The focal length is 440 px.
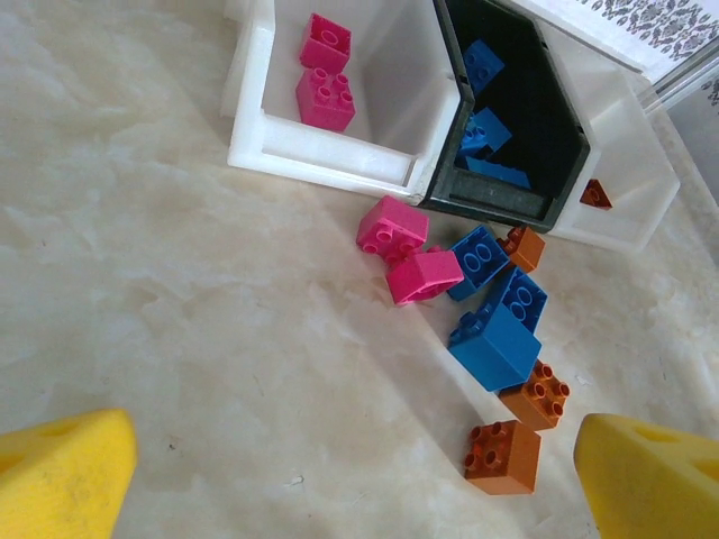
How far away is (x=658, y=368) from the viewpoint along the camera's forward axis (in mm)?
378

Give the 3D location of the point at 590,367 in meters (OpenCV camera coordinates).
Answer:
(0.182, 0.072, 0.335)

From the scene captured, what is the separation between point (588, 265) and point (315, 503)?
0.32 m

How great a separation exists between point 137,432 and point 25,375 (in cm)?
4.8

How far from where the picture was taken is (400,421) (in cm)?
23.8

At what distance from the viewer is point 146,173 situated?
0.23m

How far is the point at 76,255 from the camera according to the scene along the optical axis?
0.643 ft

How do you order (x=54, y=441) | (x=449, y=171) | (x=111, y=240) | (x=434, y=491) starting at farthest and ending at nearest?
1. (x=449, y=171)
2. (x=434, y=491)
3. (x=111, y=240)
4. (x=54, y=441)

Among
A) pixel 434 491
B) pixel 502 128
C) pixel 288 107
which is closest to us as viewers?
pixel 434 491

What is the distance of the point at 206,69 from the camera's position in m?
0.28

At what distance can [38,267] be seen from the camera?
187 mm

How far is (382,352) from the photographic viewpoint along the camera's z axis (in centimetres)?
25.1

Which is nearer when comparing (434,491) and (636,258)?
(434,491)

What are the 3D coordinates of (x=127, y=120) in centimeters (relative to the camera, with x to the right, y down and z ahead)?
(-12.1, -8.2, 23.6)

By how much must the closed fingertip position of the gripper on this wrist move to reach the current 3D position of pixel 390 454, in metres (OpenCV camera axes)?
(0.019, 0.059, 0.133)

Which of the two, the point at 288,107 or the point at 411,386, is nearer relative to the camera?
the point at 411,386

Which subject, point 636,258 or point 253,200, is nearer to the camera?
point 253,200

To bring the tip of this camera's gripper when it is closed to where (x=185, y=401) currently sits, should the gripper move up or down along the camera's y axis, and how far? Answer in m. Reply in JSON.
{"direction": "down", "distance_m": 0.022}

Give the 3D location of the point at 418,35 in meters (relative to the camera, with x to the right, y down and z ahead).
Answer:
(0.043, -0.155, 0.286)

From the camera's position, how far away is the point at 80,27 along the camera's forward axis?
24.7 centimetres

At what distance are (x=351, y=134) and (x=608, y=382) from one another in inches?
10.65

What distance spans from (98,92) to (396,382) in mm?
226

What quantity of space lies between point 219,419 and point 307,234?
11.5 centimetres

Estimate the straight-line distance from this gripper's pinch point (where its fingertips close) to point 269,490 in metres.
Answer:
0.12

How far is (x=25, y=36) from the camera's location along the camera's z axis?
0.23m

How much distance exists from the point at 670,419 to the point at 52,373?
42.6 cm

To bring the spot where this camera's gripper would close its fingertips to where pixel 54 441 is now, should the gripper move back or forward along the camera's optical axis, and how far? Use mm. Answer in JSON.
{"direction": "back", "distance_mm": 18}
